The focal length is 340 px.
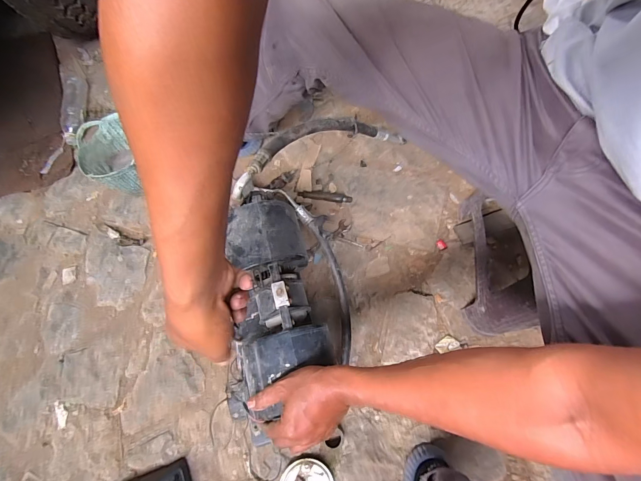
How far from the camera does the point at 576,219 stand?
1.137ft

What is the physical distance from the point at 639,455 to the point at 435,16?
474 millimetres

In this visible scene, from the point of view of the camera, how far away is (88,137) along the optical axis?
0.797 meters

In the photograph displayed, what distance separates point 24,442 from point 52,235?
18.04 inches

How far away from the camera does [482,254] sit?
695 millimetres

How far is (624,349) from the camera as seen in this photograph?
0.827 ft

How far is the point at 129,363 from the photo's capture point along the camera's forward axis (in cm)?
74.0

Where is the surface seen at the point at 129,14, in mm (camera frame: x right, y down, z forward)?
(-80, -94, 140)

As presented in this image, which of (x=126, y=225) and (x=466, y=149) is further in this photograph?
(x=126, y=225)

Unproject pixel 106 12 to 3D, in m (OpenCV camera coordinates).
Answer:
(-0.091, -0.097, 0.143)

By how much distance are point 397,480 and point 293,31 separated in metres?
0.791

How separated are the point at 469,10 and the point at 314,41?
31.88 inches

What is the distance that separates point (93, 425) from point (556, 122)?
0.953 meters

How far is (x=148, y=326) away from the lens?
760 mm

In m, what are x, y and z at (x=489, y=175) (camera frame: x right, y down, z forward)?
(0.208, -0.080, 0.414)

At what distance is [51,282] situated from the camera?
0.806m

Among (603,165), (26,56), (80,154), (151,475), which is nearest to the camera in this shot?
(603,165)

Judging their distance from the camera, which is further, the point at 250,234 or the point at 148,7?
the point at 250,234

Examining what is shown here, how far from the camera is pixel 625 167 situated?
0.267m

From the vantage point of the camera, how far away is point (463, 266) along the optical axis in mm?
751

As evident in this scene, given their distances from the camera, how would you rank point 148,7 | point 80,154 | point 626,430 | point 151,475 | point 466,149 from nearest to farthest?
1. point 148,7
2. point 626,430
3. point 466,149
4. point 151,475
5. point 80,154

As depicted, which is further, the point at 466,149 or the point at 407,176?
the point at 407,176

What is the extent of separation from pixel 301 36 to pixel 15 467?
38.46 inches
